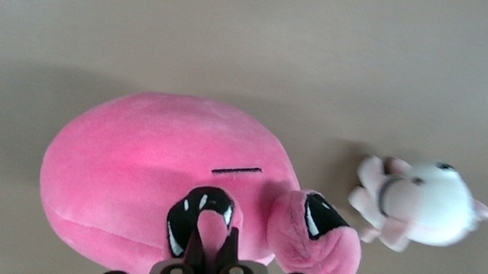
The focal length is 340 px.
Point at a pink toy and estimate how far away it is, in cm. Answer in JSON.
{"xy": [148, 168], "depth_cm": 18.5}
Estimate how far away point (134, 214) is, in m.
0.177
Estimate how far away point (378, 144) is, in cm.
56.2
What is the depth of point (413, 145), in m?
0.581
